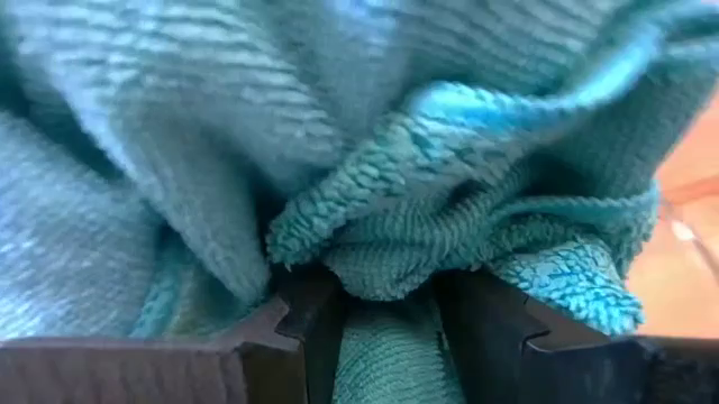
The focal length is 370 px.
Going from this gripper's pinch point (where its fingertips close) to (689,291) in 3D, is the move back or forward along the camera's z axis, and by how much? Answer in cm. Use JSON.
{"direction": "forward", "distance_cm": 8.8}

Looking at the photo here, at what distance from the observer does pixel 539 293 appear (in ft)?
0.267

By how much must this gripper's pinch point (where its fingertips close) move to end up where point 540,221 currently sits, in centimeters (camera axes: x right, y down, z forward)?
(3.3, -1.5, -2.3)

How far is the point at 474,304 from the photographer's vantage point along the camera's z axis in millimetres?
76

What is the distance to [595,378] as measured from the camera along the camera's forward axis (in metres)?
0.043

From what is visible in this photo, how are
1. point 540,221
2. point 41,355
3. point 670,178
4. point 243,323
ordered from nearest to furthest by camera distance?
point 41,355 → point 243,323 → point 540,221 → point 670,178

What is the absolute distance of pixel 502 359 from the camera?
0.215 ft

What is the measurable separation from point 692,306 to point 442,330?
0.638ft

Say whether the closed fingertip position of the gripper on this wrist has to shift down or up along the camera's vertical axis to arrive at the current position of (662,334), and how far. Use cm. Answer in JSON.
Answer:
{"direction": "down", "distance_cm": 5.7}

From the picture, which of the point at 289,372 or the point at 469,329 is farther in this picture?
the point at 469,329

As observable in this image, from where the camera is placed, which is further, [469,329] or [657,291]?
[657,291]

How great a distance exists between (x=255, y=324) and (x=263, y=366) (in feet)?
0.082

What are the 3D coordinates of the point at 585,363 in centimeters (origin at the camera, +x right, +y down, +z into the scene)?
(2.8, 2.0, 4.5)

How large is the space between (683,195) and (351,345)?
194 millimetres

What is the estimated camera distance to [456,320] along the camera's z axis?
3.39 inches

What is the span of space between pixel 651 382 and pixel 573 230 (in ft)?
0.187

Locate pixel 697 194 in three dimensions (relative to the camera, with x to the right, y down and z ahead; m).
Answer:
(0.171, -0.005, 0.183)

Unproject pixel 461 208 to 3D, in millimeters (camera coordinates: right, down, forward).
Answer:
(21, 1, 78)

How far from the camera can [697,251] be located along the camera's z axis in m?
0.192

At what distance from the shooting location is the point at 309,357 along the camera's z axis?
5.9 centimetres

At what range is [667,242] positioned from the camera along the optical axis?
0.189 meters

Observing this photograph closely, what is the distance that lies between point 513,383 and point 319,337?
0.035 metres

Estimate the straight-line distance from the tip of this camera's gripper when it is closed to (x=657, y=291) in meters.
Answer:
0.177

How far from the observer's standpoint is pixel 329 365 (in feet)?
0.256

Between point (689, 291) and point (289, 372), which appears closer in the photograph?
point (289, 372)

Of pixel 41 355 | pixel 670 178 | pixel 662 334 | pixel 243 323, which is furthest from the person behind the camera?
pixel 662 334

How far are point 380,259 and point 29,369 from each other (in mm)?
60
